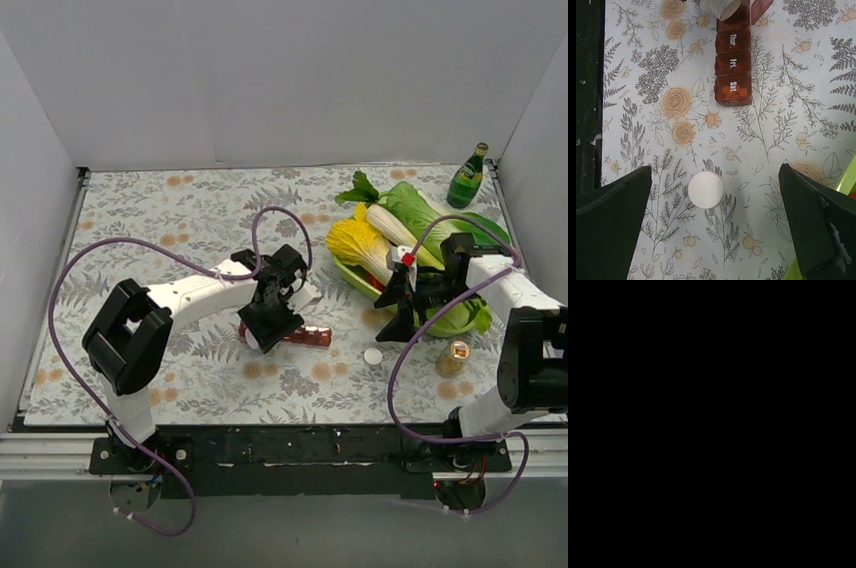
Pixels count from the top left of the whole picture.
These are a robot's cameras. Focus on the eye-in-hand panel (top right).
The estimated depth of the round white cap at column 706, row 189 from the camera is 23.7cm.
Measured across, the round white cap at column 706, row 189 comes to 3.9cm.
